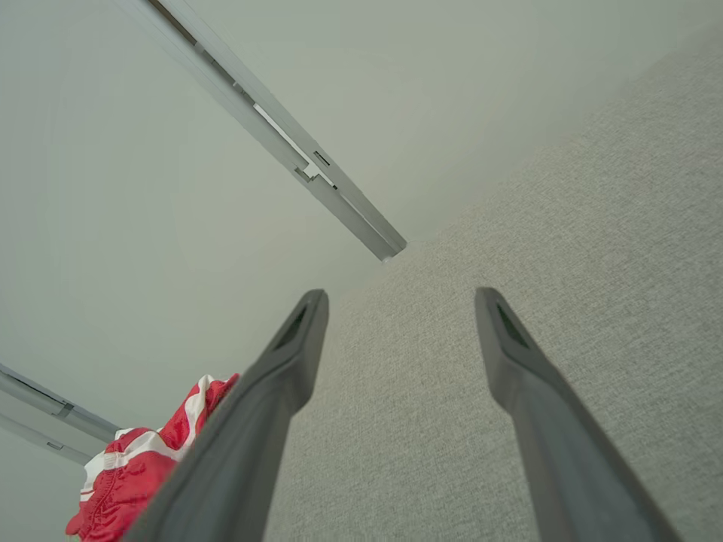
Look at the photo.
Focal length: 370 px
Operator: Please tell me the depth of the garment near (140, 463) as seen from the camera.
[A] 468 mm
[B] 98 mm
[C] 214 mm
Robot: A
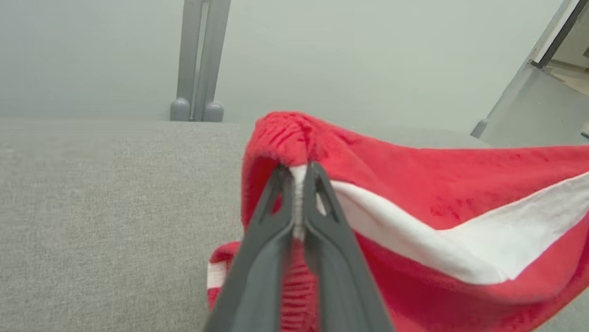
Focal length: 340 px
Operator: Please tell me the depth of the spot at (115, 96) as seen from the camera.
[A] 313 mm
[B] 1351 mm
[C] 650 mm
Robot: C
